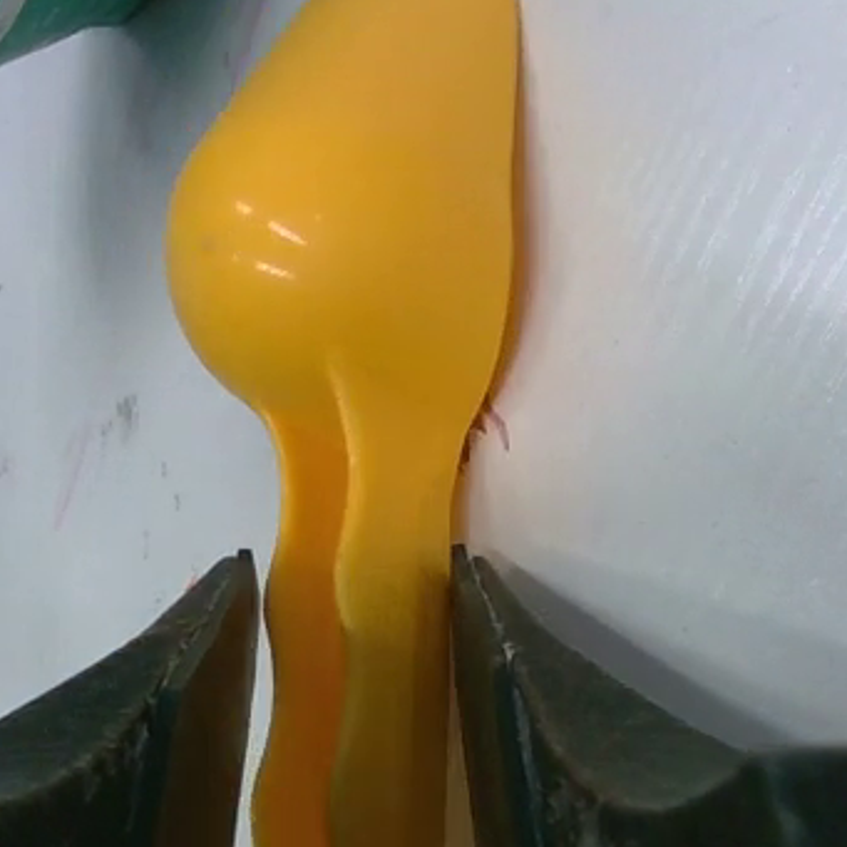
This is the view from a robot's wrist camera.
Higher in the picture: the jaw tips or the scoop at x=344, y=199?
the scoop at x=344, y=199
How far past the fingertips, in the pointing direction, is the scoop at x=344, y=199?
0.032 metres
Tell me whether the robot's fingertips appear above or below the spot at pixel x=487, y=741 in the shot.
above
